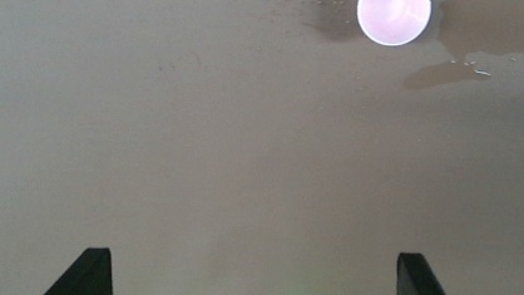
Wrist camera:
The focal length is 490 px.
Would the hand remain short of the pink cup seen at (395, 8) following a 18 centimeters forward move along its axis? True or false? true
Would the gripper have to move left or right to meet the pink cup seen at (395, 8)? right
